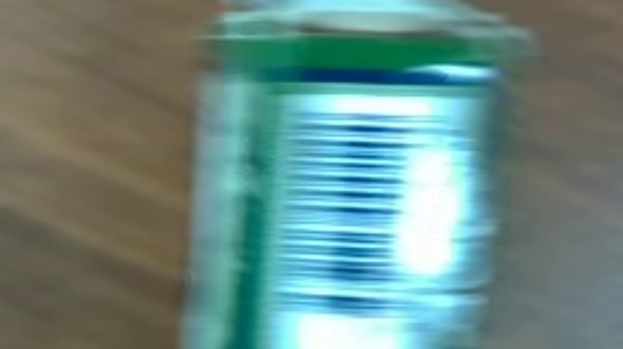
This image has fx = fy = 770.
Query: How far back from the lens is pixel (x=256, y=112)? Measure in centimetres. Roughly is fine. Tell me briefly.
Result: Somewhere near 8 cm.
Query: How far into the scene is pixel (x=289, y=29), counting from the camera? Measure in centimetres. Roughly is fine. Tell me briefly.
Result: Around 8 cm.
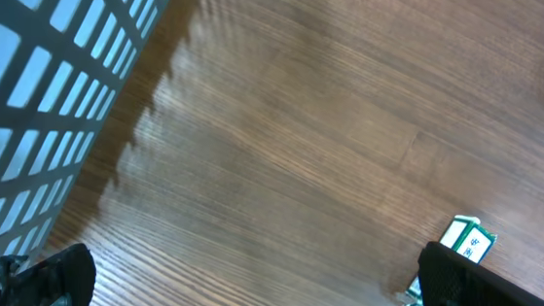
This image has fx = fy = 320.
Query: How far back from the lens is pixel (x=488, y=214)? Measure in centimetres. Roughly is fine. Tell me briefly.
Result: Somewhere near 34 cm.
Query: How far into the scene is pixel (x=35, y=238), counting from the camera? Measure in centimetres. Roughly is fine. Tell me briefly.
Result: Around 23 cm.
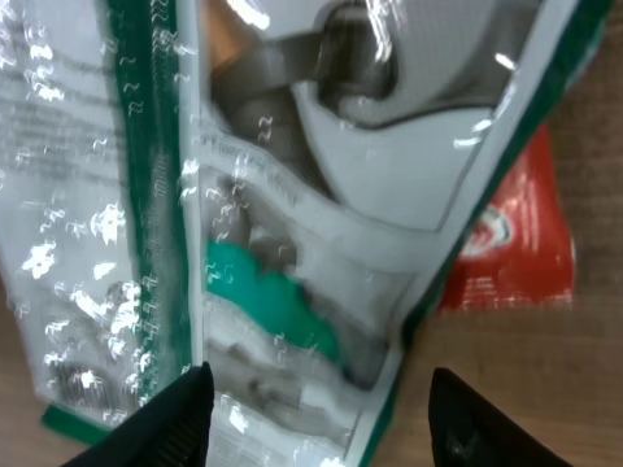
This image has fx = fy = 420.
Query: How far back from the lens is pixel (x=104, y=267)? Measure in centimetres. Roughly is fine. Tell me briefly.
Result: Somewhere near 13 cm.
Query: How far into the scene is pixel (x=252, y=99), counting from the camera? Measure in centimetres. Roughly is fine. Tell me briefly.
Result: Around 9 cm.
